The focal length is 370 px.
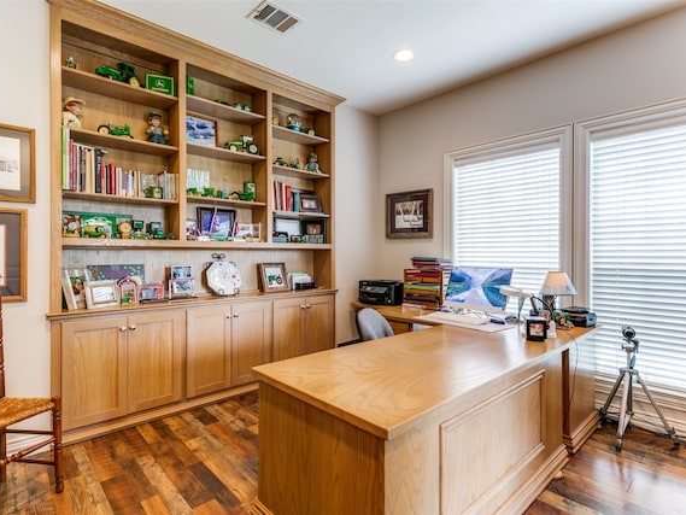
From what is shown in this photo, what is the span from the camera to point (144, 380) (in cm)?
255

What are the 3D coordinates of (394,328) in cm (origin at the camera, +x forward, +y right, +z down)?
(318, 44, 61)

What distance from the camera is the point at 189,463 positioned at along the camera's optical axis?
2101 millimetres

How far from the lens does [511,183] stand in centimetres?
327

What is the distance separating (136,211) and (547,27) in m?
3.27

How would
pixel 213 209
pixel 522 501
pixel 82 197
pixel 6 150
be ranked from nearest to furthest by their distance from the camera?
pixel 522 501 → pixel 6 150 → pixel 82 197 → pixel 213 209

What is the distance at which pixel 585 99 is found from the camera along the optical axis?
281cm

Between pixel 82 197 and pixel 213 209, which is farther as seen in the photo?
pixel 213 209

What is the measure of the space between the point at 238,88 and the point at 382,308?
241 centimetres

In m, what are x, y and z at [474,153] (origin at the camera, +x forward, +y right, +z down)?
(3.48, 1.23, -0.97)

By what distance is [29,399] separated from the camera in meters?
1.87

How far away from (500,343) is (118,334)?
2410 millimetres

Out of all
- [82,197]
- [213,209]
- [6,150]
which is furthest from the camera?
[213,209]

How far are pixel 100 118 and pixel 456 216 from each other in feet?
10.1

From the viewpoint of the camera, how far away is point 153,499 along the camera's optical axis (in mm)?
1794

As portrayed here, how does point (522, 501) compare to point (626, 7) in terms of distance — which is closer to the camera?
point (522, 501)

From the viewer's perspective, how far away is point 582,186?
9.29 ft

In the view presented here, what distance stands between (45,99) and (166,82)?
804mm

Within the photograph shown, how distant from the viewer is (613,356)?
2752mm

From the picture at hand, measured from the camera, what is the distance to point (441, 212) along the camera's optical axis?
3.72m

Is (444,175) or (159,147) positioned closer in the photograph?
(159,147)

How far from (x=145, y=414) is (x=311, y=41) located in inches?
117

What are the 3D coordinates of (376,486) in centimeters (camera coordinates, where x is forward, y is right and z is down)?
(115, 10, 71)
